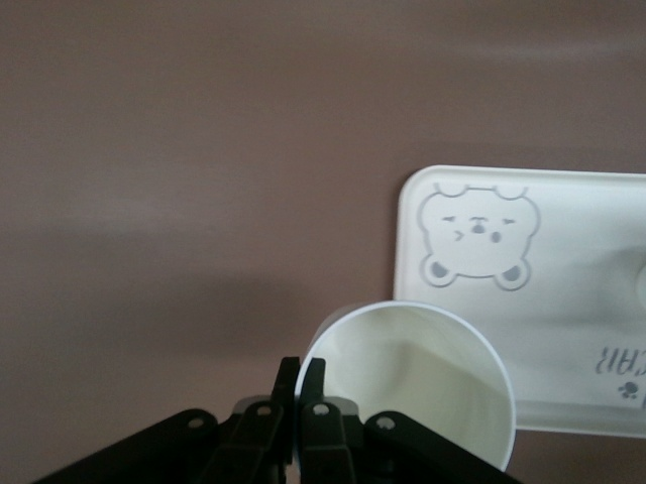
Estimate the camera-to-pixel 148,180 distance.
roughly 35cm

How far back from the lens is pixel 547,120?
roughly 33cm

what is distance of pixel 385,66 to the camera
roughly 34cm

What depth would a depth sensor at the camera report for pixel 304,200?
roughly 34cm

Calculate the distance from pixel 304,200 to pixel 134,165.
roughly 16cm

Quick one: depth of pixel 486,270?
roughly 34cm

